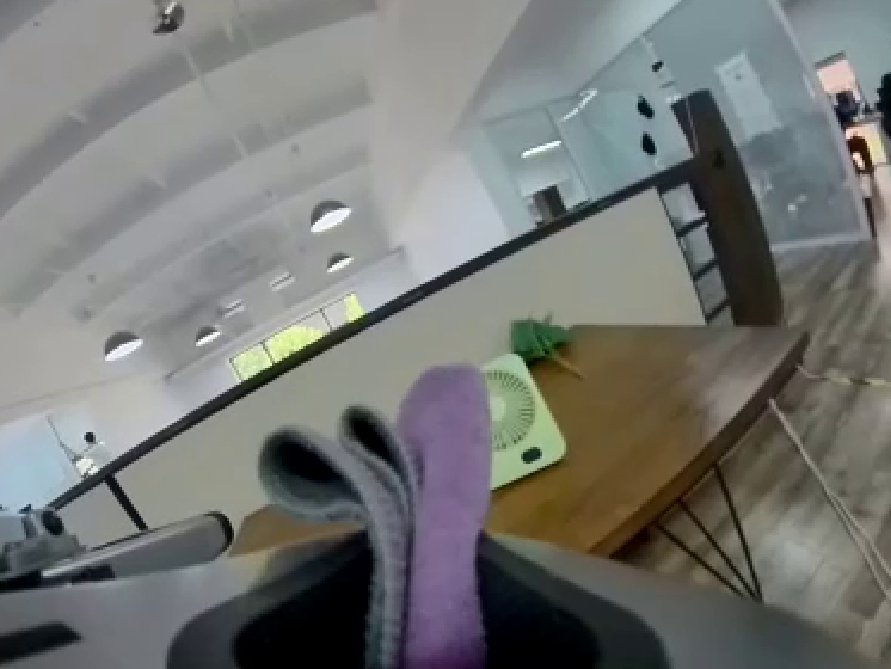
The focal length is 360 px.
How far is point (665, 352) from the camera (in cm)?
55.7
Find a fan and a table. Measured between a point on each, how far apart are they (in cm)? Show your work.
Fan: at (521, 421), depth ~ 46.2 cm
Table: at (665, 409), depth ~ 42.2 cm
Difference across the image ~ 18.8 cm
Depth difference = 46.2 - 42.2 = 4.0 cm
Straight-line distance = sqrt(difference across the image**2 + depth difference**2) = sqrt(18.8**2 + 4.0**2) = 19.2 cm
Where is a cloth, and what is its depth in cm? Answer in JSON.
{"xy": [428, 502], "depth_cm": 9.5}
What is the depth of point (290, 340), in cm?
552.2
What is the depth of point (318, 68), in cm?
300.0
